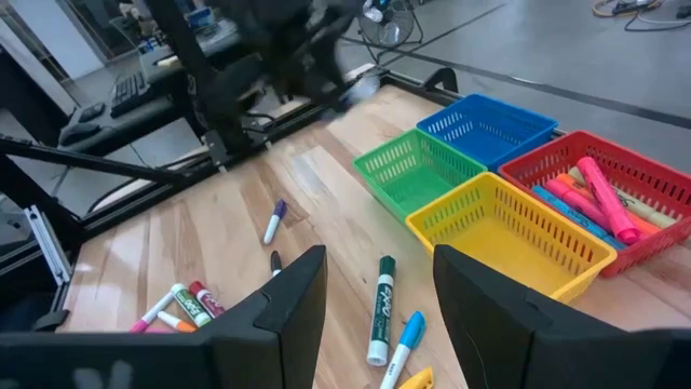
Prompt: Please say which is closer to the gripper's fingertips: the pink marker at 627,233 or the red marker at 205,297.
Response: pink marker

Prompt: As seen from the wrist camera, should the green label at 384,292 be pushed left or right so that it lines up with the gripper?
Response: left

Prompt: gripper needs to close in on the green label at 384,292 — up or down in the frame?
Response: down

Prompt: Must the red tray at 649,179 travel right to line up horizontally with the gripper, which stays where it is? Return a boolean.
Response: false

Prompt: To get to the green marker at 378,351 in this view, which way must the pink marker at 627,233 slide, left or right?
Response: left

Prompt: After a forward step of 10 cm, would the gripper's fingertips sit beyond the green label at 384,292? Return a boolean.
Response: false

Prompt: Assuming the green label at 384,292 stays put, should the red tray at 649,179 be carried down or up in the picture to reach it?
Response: down

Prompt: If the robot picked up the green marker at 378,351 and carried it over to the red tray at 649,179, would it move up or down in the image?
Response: up

